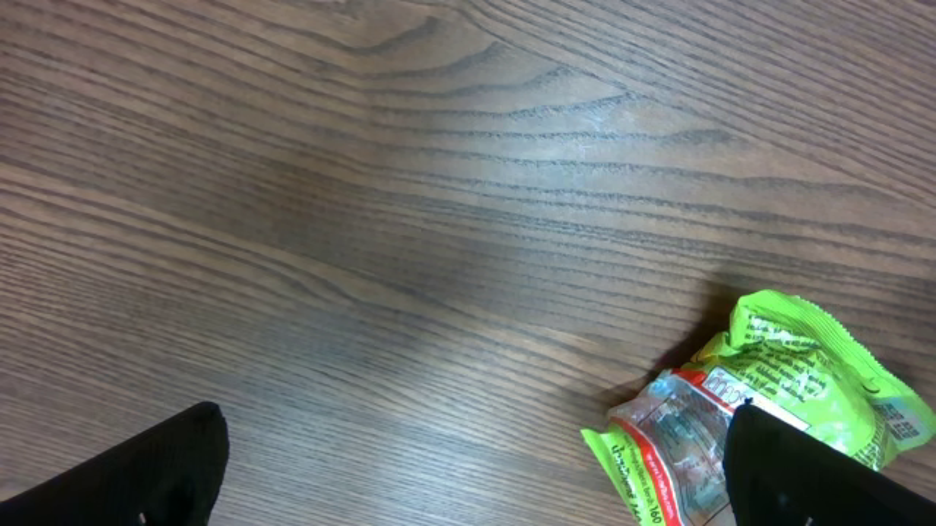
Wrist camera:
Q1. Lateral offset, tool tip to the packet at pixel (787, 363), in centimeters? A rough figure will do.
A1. 14 cm to the right

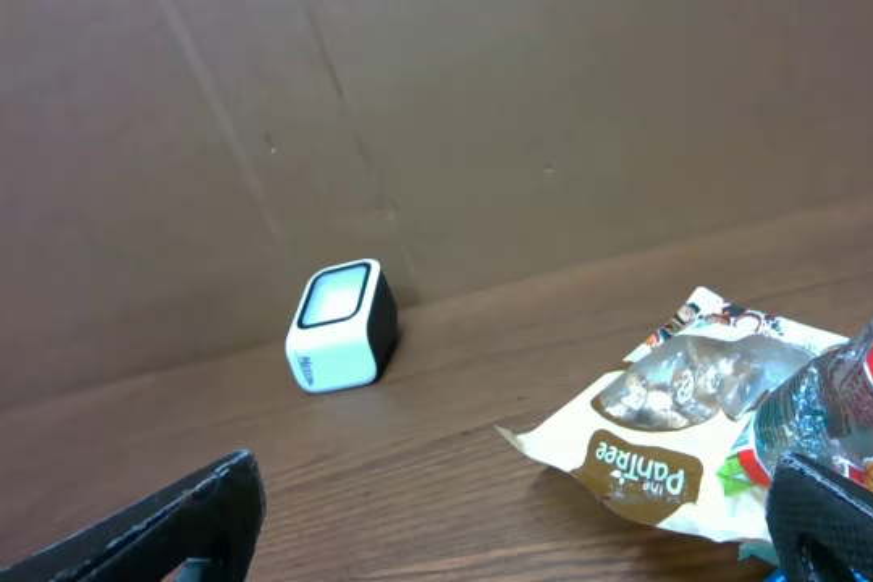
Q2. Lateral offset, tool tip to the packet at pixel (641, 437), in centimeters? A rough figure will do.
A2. 7 cm to the right

